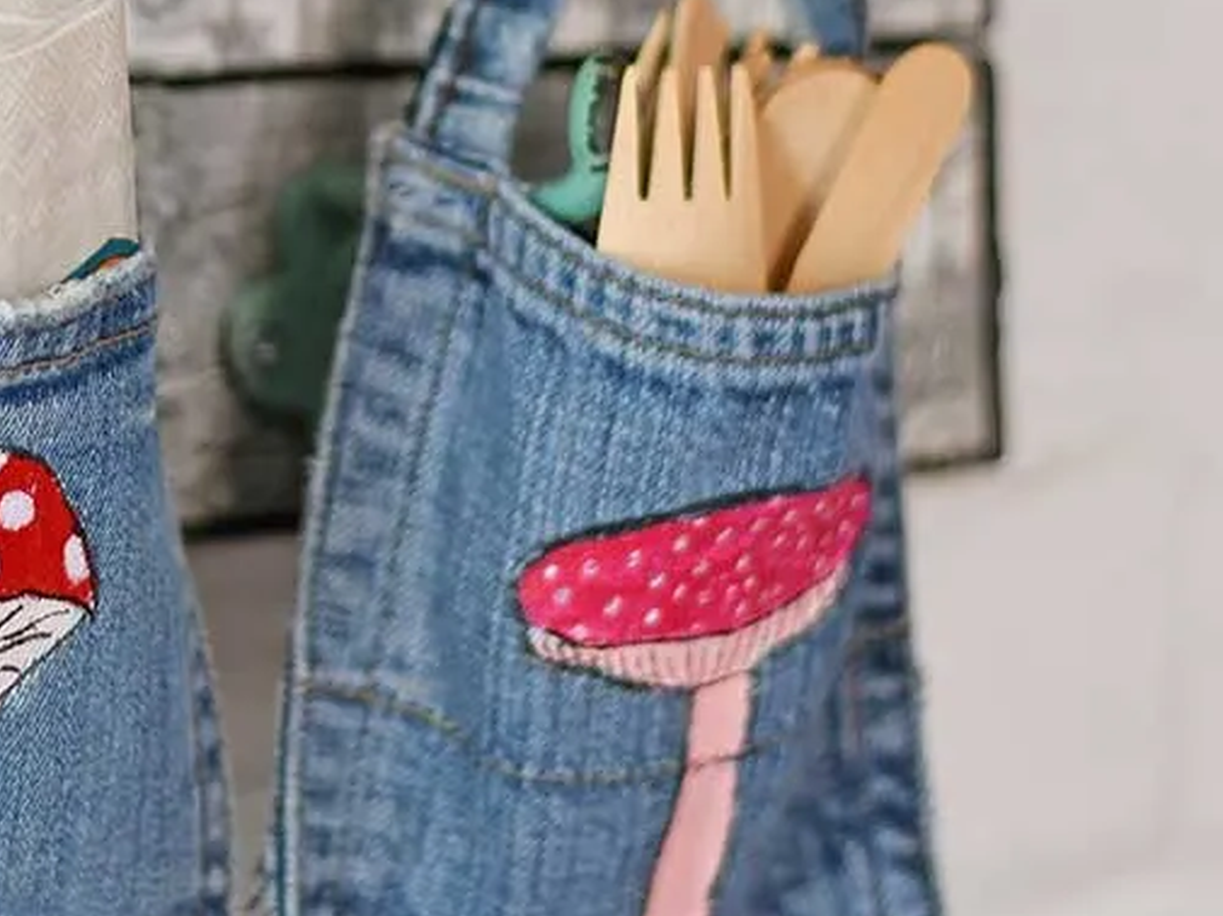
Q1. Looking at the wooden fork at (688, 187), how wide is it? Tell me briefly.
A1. About 2.5 cm.

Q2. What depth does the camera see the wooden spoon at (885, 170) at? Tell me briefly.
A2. About 92.9 cm.

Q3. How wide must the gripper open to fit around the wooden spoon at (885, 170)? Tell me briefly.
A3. Best guess: 2.8 cm.

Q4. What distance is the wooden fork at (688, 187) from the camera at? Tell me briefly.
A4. Roughly 91.6 cm from the viewpoint.

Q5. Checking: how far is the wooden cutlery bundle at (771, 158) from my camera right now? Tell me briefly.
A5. Looks like 93.6 cm.

